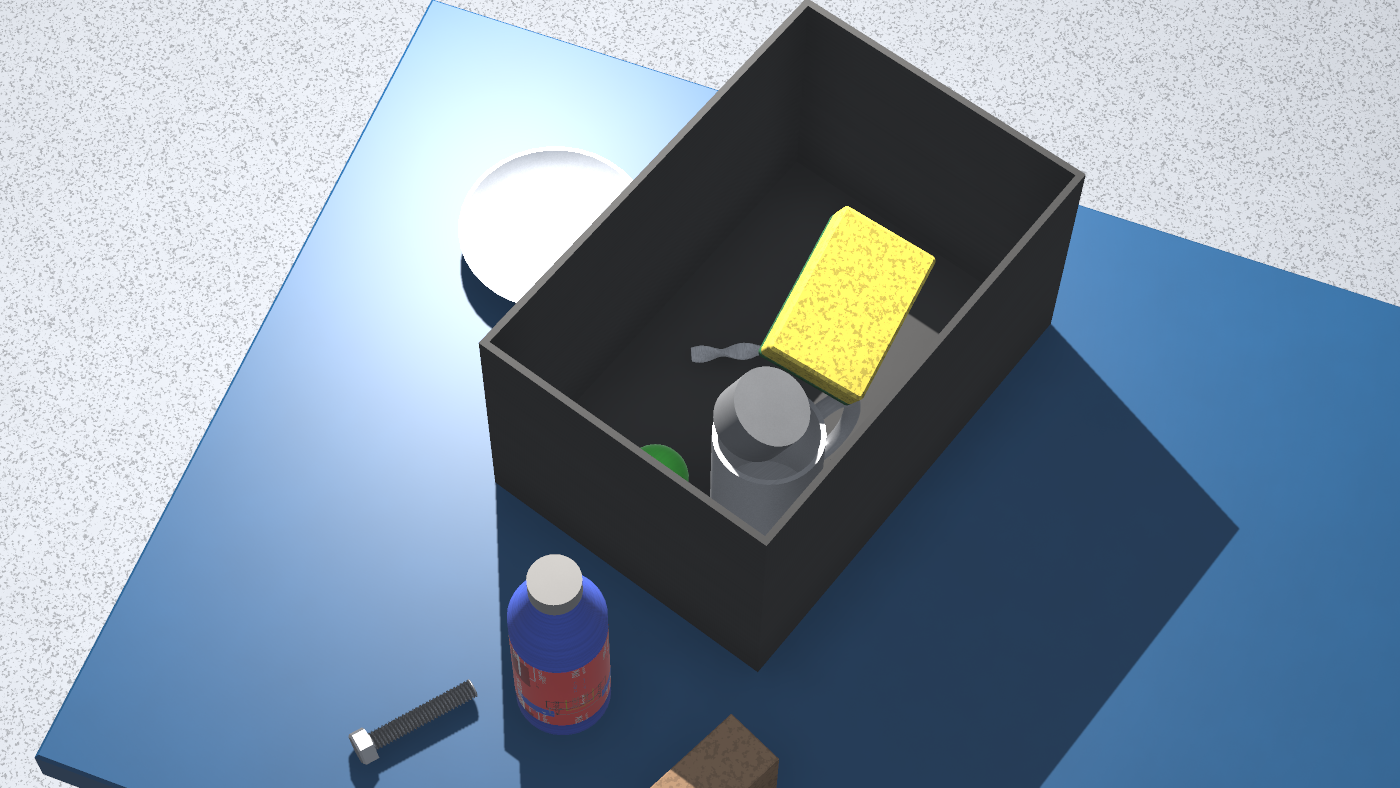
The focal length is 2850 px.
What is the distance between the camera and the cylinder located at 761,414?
roughly 1.60 meters

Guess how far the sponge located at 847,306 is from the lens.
roughly 1.63 meters

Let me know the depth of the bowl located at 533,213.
roughly 1.81 meters

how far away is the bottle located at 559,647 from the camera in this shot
roughly 1.54 meters

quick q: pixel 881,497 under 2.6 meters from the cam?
yes

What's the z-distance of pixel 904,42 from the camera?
roughly 2.92 meters

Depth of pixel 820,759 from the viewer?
roughly 1.64 meters

